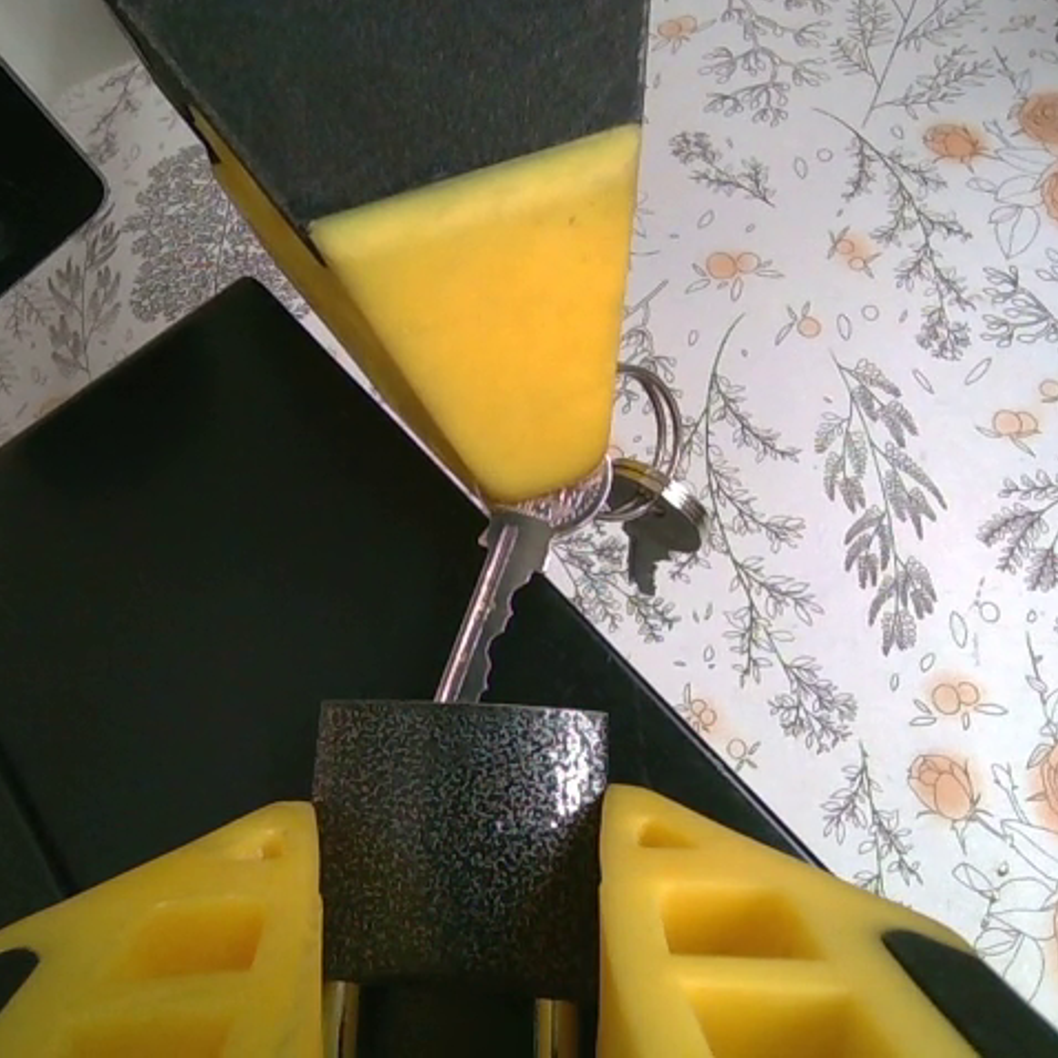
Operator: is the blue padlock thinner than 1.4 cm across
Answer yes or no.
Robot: There isn't a blue padlock in this view.
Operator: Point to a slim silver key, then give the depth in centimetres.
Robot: [490, 627], 10 cm
